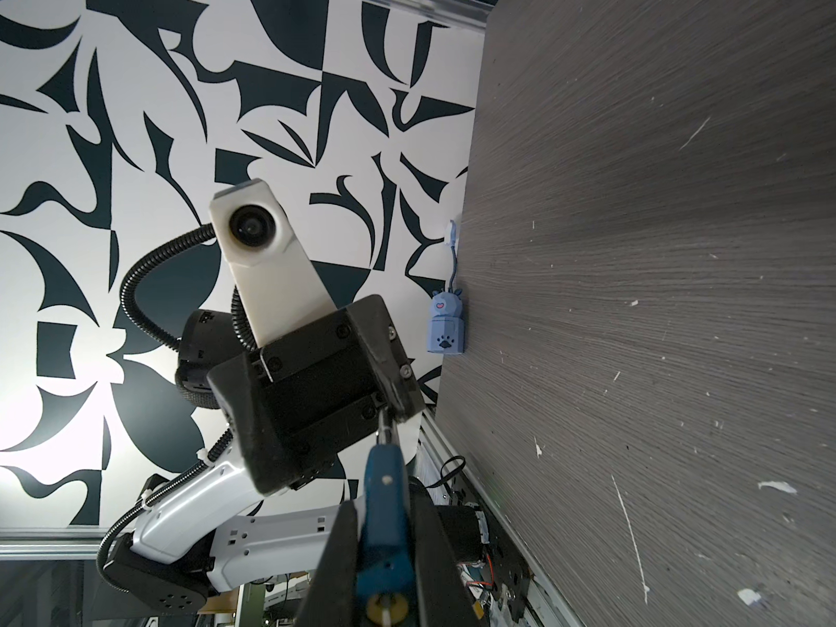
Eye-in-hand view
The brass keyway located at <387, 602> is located 3.3 centimetres from the end effector's fingertips.
